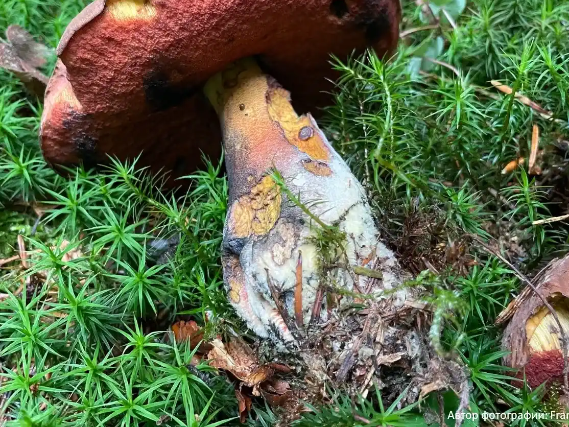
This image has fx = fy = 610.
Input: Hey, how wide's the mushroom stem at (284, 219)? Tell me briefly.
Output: Measured across, the mushroom stem at (284, 219) comes to 5.0 cm.
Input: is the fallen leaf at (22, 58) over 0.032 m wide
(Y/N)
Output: N
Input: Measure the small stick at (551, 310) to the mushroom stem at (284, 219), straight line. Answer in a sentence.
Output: The actual distance between the small stick at (551, 310) and the mushroom stem at (284, 219) is close to 9.0 cm.
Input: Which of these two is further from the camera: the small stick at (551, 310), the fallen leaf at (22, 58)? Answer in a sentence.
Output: When the small stick at (551, 310) and the fallen leaf at (22, 58) are compared by camera distance, the farther is the fallen leaf.
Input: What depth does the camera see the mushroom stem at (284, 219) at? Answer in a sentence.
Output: The mushroom stem at (284, 219) is at a depth of 21.3 cm.
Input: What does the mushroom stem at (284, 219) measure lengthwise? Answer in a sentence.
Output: In the real world, the longest dimension of the mushroom stem at (284, 219) is about 9.4 cm.
